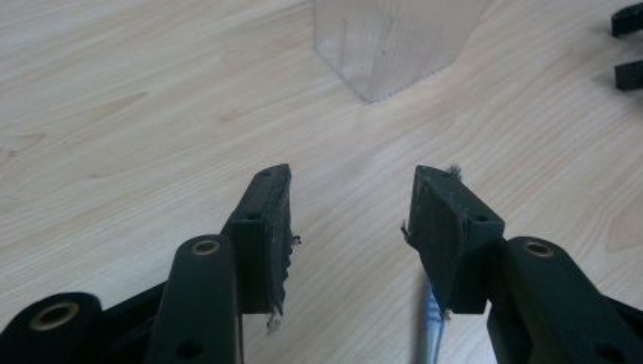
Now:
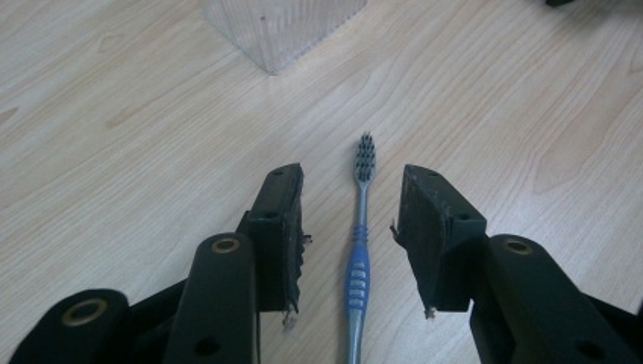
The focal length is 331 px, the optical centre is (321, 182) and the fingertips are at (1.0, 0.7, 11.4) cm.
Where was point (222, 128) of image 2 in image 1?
[319, 139]
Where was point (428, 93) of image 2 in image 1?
[507, 143]
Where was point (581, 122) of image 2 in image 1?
out of view
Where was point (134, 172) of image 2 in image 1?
[237, 162]
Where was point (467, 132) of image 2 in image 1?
[543, 183]
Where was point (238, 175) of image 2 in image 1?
[330, 182]
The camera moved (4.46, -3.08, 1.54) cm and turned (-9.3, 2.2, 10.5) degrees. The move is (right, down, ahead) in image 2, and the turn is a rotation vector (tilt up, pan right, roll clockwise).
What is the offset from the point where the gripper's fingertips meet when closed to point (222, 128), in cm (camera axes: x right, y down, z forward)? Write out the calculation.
In image 1: (319, 139)
Lens distortion: small
With the camera's turn undone = (319, 139) rotated by (9.3, -2.2, -10.5) degrees = (293, 85)
Parallax in x = 293 - 222 = 71 px
Pixels from centre = 293 - 321 = -28 px
Depth = (focal length * move right - pixels from centre * move ahead) / parallax = (331 * 4.46 - (-28) * 1.54) / 71 = (1476.26 - (-43.12)) / 71 = 1519.38 / 71 = 21.4 cm
Right of the camera = (x - centre x) * depth / focal length = (222 - 321) * 21.4 / 331 = -6.4 cm
Down from the camera = (y - centre y) * depth / focal length = (128 - 182) * 21.4 / 331 = -3.5 cm
From the fingertips = (right, down, depth) - fingertips = (-6.4, -3.5, 21.4) - (1.0, 0.7, 11.4) = (-7.4, -4.2, 10.0) cm
Is that point where the fingertips would close? no
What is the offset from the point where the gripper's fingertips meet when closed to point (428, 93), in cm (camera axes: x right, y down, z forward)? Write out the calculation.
In image 1: (507, 143)
Lens distortion: small
With the camera's turn undone = (507, 143) rotated by (9.3, -2.2, -10.5) degrees = (483, 55)
Parallax in x = 483 - 428 = 55 px
Pixels from centre = 483 - 321 = 162 px
Depth = (focal length * move right - pixels from centre * move ahead) / parallax = (331 * 4.46 - 162 * 1.54) / 55 = (1476.26 - 249.48) / 55 = 1226.78 / 55 = 22.3 cm
Right of the camera = (x - centre x) * depth / focal length = (428 - 321) * 22.3 / 331 = 7.2 cm
Down from the camera = (y - centre y) * depth / focal length = (93 - 182) * 22.3 / 331 = -6.0 cm
From the fingertips = (right, down, depth) - fingertips = (7.2, -6.0, 22.3) - (1.0, 0.7, 11.4) = (6.2, -6.7, 10.9) cm
Is that point where the fingertips would close? no
